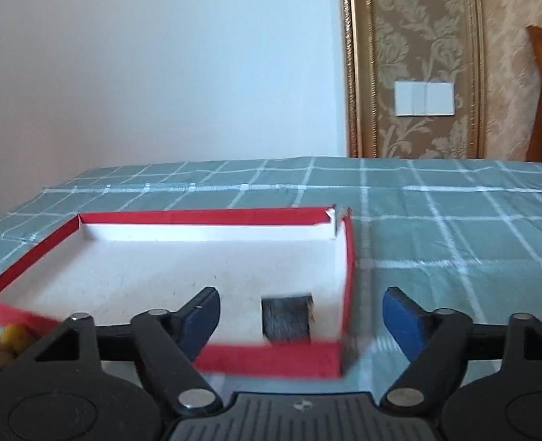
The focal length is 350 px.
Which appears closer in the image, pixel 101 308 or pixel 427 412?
pixel 427 412

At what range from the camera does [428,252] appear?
325 mm

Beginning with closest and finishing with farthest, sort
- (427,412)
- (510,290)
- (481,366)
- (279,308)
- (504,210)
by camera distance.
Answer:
(427,412), (481,366), (279,308), (510,290), (504,210)

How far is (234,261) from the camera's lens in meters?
0.342

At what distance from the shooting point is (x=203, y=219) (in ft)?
1.250

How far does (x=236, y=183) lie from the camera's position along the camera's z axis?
57.9 cm

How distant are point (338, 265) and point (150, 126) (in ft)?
2.539

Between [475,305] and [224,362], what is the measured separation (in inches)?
7.62

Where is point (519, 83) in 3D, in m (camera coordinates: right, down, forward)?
(0.780, -0.431, 0.863)

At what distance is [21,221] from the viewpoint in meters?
0.510

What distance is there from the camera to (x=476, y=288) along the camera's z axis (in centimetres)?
26.1

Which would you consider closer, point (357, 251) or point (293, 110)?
point (357, 251)

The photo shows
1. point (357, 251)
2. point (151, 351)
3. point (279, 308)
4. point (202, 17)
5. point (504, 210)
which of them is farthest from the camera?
point (202, 17)

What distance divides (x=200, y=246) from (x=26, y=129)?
0.903 metres

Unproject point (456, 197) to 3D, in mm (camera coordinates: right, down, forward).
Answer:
(255, -30, 444)

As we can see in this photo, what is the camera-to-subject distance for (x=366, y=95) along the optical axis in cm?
81.4

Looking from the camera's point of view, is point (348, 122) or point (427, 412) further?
point (348, 122)

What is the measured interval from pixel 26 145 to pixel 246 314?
1020 millimetres

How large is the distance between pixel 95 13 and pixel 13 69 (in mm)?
326

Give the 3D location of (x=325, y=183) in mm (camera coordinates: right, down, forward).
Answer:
(83, -57, 543)

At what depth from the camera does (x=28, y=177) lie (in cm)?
93.5

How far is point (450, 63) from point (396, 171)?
0.475m

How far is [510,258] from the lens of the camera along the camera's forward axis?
0.953 feet
